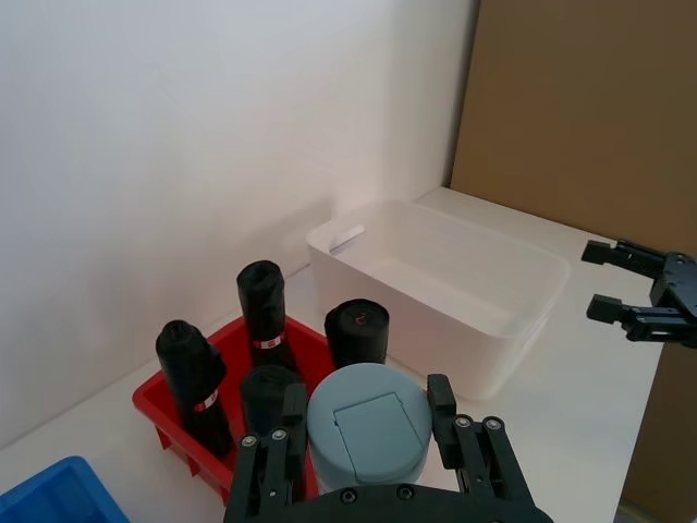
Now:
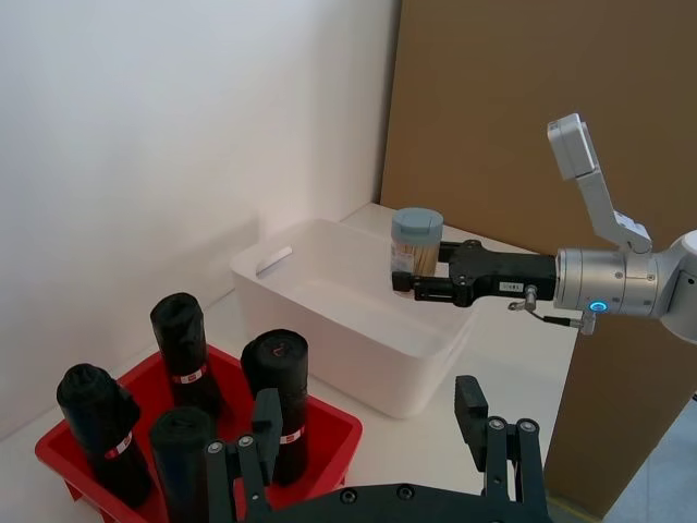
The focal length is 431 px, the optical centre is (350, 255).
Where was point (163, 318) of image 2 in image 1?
[249, 283]
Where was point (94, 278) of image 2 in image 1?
[182, 246]
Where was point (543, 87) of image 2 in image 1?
[641, 60]
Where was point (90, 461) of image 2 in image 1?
[182, 412]
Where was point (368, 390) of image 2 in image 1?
[441, 369]
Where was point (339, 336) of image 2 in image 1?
[414, 312]
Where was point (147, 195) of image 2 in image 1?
[232, 168]
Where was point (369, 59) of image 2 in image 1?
[447, 36]
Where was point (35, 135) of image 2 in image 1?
[138, 108]
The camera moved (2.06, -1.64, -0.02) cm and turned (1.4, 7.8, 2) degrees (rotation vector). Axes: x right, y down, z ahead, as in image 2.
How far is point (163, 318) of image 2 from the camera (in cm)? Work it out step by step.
In image 1: (249, 283)
Lens distortion: small
With the camera's turn undone = (249, 283) rotated by (-1.4, -7.8, -2) degrees = (186, 300)
Disparity in x = 186 - 163 = 23 px
Pixels from centre = 186 - 350 = -164 px
Depth = (focal length * move right - pixels from centre * move ahead) / disparity = (431 * 2.06 - (-164) * (-0.02)) / 23 = (887.86 - 3.28) / 23 = 884.58 / 23 = 38.5 cm
